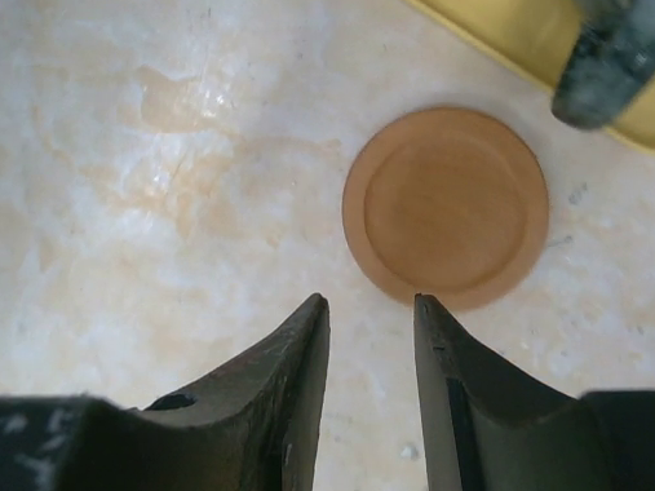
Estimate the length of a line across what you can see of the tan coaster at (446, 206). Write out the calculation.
Real size ≈ 9.0 cm
Edge pixels: (343, 194), (548, 219)
Size in the image = √((548 − 343)² + (219 − 194)²) = 207 px
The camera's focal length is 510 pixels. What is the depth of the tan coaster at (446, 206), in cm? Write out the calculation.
Distance = focal length × real size / size in the image = 510 × 9.0 / 207 = 22.2 cm
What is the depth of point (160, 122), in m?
0.234
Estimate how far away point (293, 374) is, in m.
0.087
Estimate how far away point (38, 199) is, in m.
0.247
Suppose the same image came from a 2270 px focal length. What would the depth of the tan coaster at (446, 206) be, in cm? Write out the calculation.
Distance = focal length × real size / size in the image = 2270 × 9.0 / 207 = 98.7 cm
